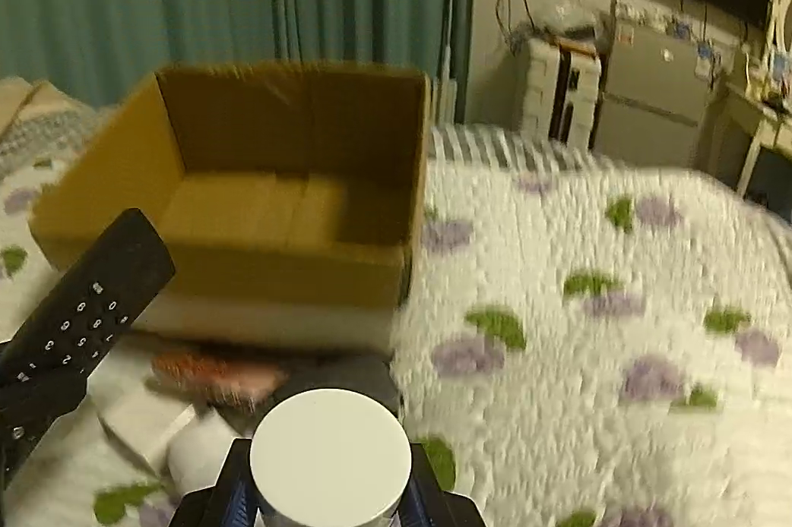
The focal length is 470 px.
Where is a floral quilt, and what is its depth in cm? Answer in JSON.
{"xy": [595, 353], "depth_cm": 24.5}
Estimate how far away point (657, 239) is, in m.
0.303
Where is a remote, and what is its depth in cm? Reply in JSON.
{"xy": [84, 308], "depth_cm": 15.4}
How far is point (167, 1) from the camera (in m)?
1.218
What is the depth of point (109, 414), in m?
0.252
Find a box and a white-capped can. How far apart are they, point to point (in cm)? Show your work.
Box: pixel (252, 271), depth ≈ 21.8 cm
White-capped can: pixel (329, 490), depth ≈ 9.2 cm
Difference in the image plane ≈ 7.0 cm
Depth difference = 21.8 − 9.2 = 12.6 cm
Straight-line distance = √(difference in the image plane² + depth difference²) = √(7.0² + 12.6²) = 14.4 cm
